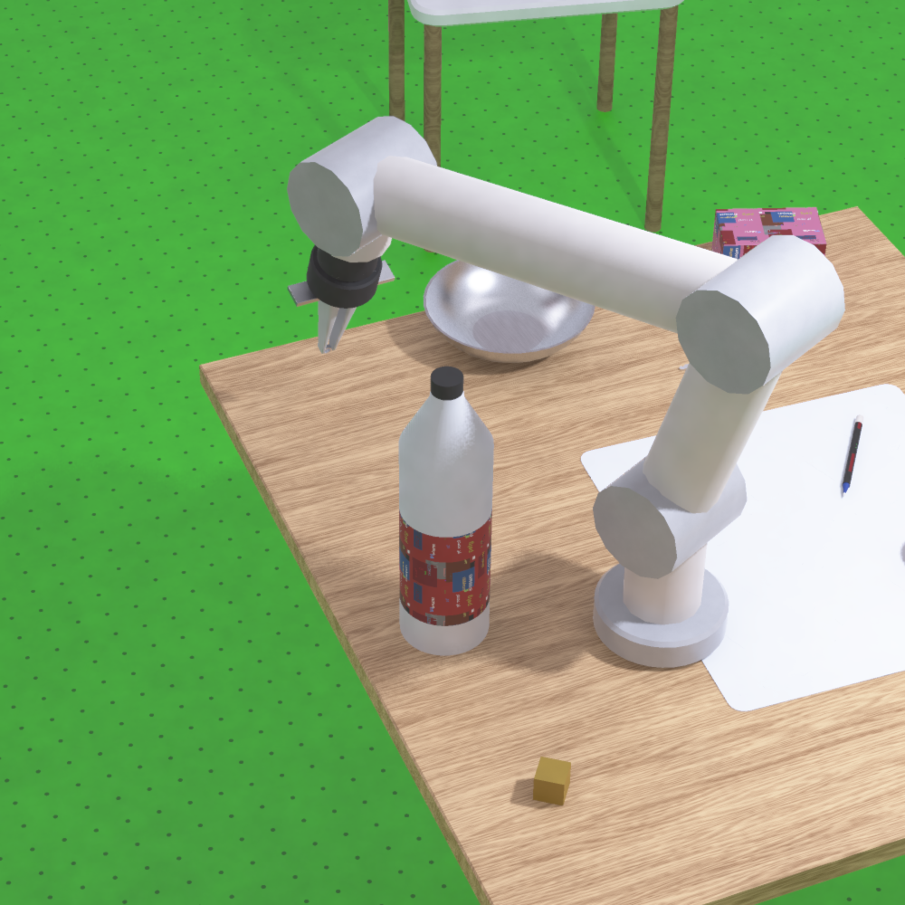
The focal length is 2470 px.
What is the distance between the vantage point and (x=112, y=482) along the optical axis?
3.665 metres

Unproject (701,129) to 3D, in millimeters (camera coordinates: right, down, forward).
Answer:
(446, -578, 4415)

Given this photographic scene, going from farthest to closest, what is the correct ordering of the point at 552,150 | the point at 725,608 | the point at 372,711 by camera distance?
the point at 552,150
the point at 372,711
the point at 725,608

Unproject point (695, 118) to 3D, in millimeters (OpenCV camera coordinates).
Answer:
(438, -603, 4444)

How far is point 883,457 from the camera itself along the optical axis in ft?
8.609

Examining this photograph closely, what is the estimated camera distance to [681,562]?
2.292 meters

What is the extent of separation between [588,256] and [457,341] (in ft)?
1.739

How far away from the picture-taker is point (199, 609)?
3460 millimetres

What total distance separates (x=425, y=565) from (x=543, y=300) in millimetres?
581

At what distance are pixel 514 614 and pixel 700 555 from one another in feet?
0.690

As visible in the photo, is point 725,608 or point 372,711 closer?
point 725,608

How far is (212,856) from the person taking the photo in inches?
122.76

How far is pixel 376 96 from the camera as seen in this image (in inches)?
176.74

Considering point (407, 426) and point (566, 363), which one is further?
point (566, 363)

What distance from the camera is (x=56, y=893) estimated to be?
3070mm

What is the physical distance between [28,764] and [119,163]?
4.643 ft

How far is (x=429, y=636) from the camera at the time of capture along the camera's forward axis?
237.9 centimetres
